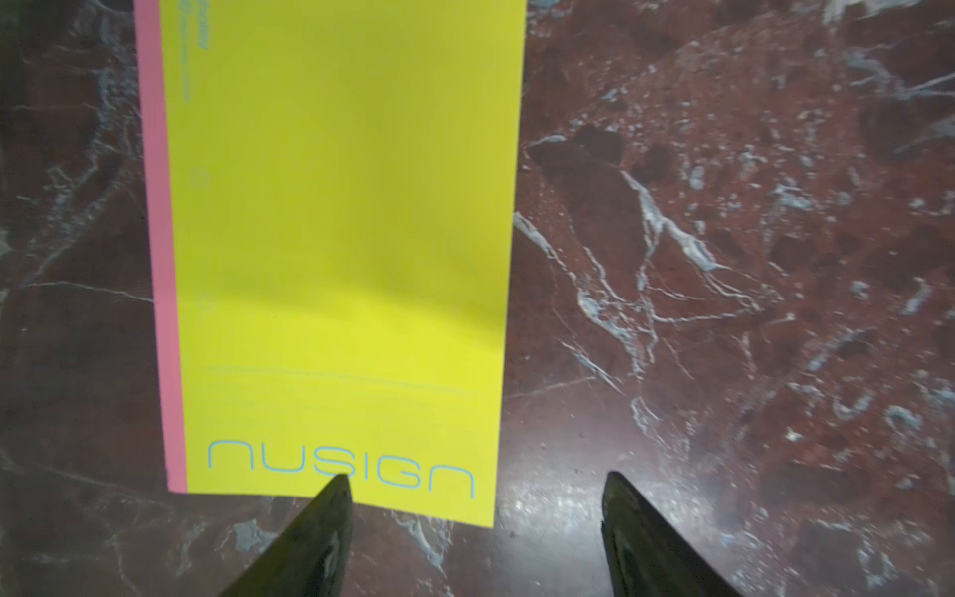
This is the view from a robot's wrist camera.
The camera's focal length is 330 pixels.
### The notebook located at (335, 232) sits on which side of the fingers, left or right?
Left

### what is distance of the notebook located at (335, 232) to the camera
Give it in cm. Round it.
Around 14 centimetres

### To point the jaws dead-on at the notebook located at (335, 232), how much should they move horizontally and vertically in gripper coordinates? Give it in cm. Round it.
6 centimetres left / 5 centimetres up

